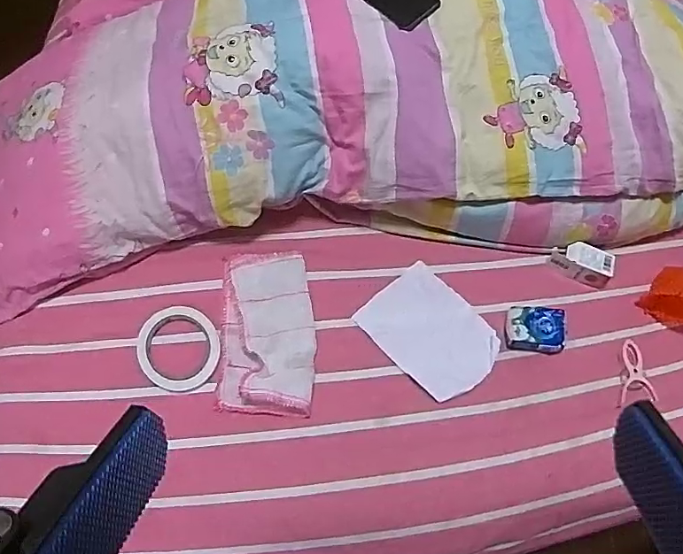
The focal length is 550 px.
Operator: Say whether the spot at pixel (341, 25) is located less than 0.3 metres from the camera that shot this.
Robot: nope
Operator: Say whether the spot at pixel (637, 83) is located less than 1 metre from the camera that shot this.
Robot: yep
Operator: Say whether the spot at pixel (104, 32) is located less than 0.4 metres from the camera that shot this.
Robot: nope
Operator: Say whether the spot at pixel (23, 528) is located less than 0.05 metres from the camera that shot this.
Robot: nope
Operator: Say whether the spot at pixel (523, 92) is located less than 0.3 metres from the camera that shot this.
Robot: nope
